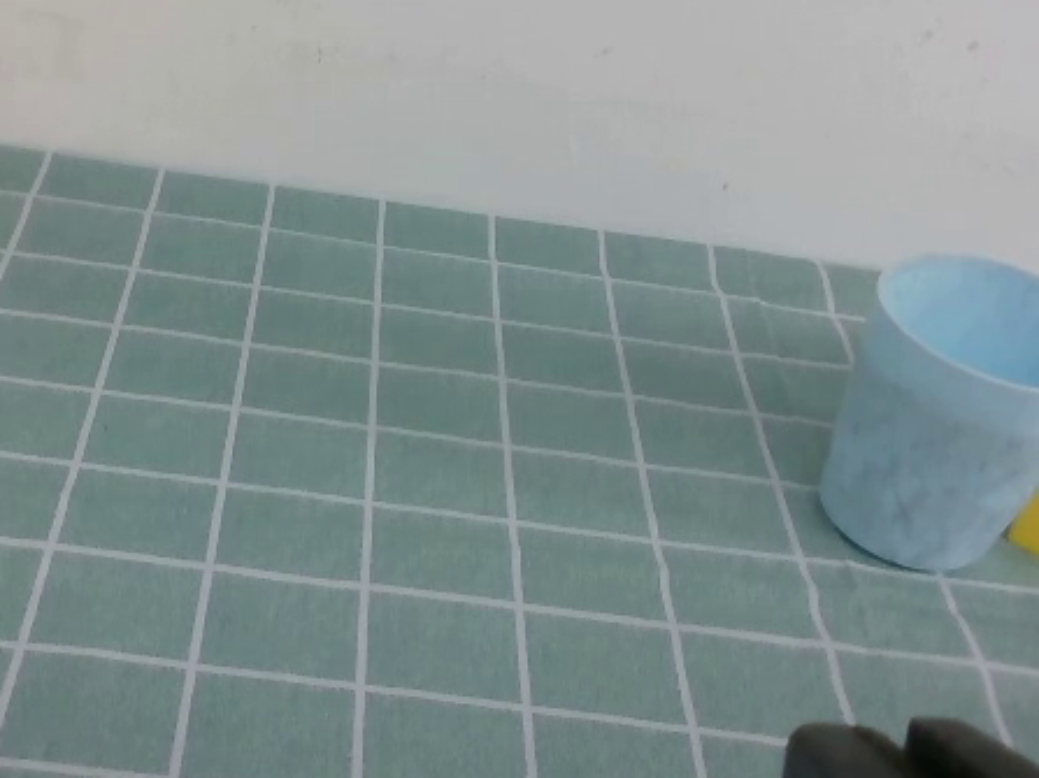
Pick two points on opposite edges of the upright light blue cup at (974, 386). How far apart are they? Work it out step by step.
Physical span ~ 10.9 cm
Edges: (921, 566), (1009, 268)
Span in pixels = sqrt((1009 - 921)**2 + (566 - 268)**2) = 311 px
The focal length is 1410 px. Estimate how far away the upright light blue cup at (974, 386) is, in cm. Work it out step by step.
Depth = focal length * physical span / span in pixels = 1410 * 10.9 / 311 = 49.4 cm
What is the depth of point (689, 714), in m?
0.429
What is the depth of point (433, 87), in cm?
62.6
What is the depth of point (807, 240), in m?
0.668
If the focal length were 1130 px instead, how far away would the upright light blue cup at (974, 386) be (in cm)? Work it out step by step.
Depth = focal length * physical span / span in pixels = 1130 * 10.9 / 311 = 39.6 cm
